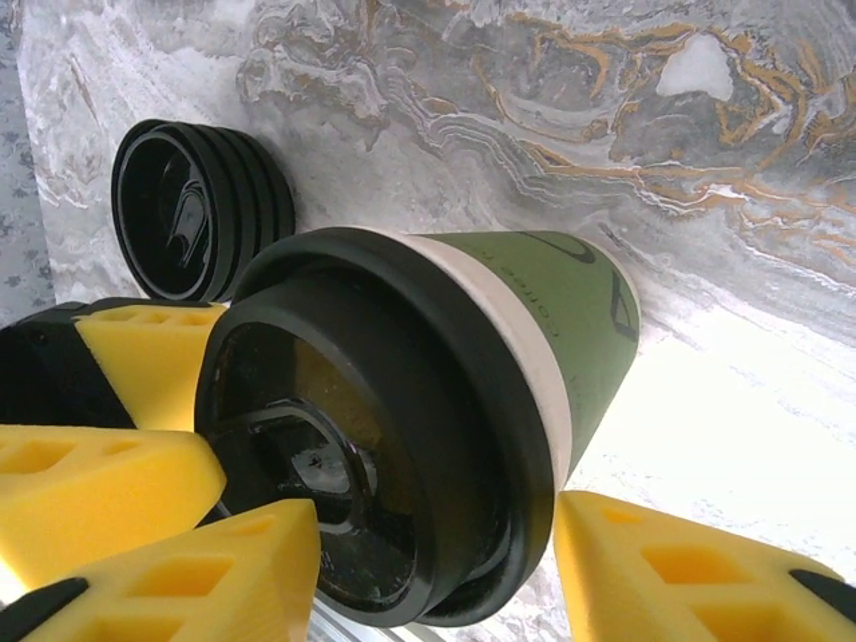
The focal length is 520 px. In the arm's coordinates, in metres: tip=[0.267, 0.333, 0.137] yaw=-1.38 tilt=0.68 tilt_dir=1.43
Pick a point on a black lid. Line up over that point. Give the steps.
Black lid: at (361, 388)
Where the gripper would land: (435, 519)
Error right in the image ≈ -0.005 m
Error up in the image ≈ 0.027 m
Image right, in the arm's axes = (cos(yaw), sin(yaw)) = (cos(-1.38), sin(-1.38)) = (0.190, -0.982)
Image up, in the arm's axes = (-sin(yaw), cos(yaw)) = (0.982, 0.190)
Move = error right × image right + error up × image up = -0.005 × (0.190, -0.982) + 0.027 × (0.982, 0.190) = (0.026, 0.010) m
Goal = tip + move = (0.267, 0.333) + (0.026, 0.010) = (0.293, 0.343) m
Distance to move = √(0.026² + 0.010²) = 0.028 m
Lined up to begin with (within 0.02 m)? 0.028 ≥ 0.02, so no
